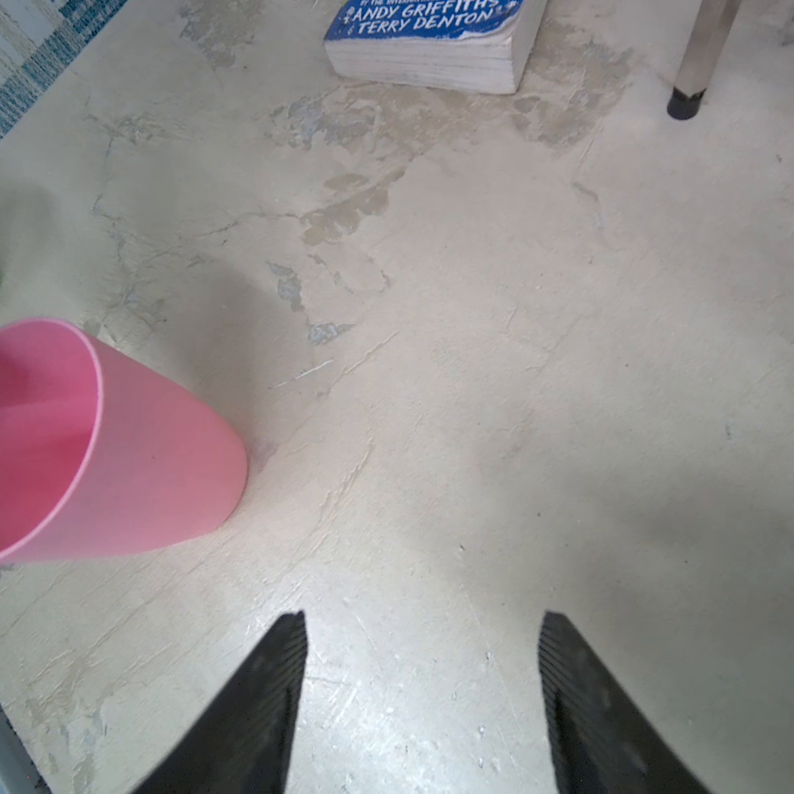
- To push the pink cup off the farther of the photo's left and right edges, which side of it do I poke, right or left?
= left
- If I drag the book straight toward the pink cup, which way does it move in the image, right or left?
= left
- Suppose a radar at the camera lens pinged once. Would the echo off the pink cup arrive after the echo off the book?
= no
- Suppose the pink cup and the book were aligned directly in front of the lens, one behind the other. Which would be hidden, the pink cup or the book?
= the book
